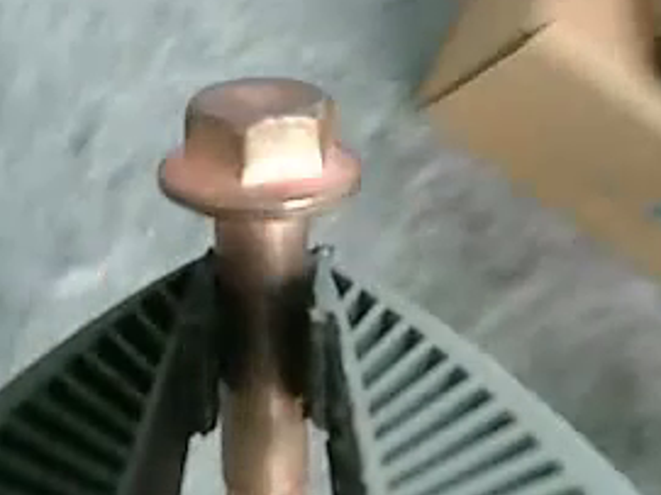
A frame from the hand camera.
Between the copper flange bolt seen at (262, 176) and the surface at (591, 252), how far is it, in centimetres?
Answer: 13.0
How far away from the viewer does the surface at (218, 201) sit, in centimetres?
Answer: 11.7
Tell me the distance from the camera to the copper flange bolt seen at (262, 176). Answer in centimetres.
Answer: 11.8
does the surface at (89, 249) sit closer to the lens than the surface at (591, 252) does
(Y/N)
Answer: Y.
Between the surface at (10, 298) and the surface at (147, 84), how far is it, in centimetres?
Answer: 4.7
Checking: how far is the surface at (89, 249) from the surface at (271, 191), in centimetres?
Answer: 8.9
